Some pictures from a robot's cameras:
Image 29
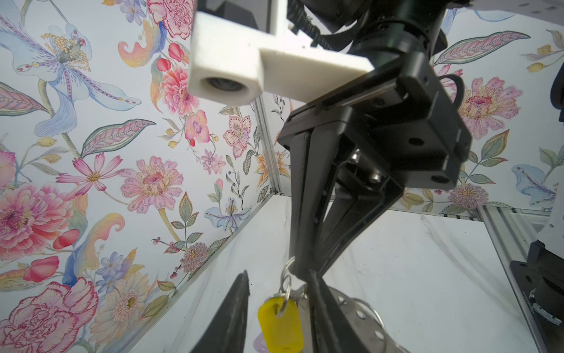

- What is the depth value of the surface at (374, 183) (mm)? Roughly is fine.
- about 121 millimeters
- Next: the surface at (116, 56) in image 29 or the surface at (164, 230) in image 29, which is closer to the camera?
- the surface at (116, 56) in image 29
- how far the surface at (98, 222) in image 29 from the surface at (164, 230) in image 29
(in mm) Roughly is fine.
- about 148 millimeters
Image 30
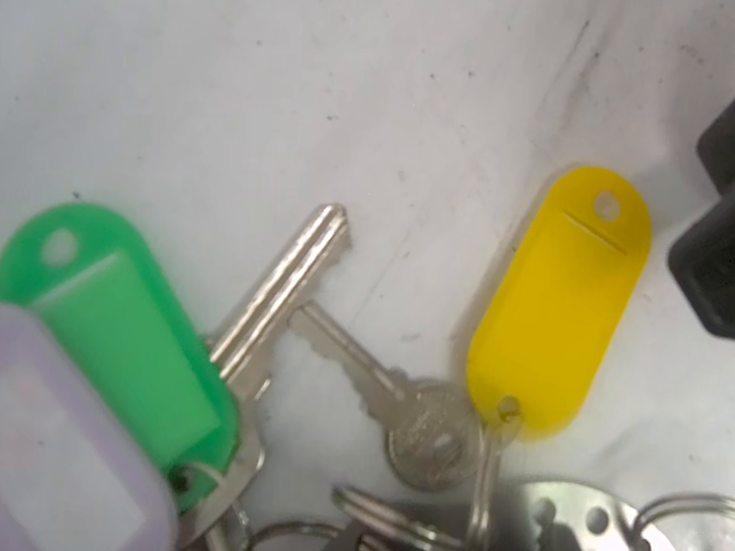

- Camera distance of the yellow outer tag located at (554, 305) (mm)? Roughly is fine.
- about 106 millimeters
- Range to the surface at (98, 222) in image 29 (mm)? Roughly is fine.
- about 428 millimeters
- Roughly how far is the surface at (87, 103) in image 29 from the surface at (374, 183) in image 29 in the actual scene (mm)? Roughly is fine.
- about 554 millimeters
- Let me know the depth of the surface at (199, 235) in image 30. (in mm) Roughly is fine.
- about 113 millimeters
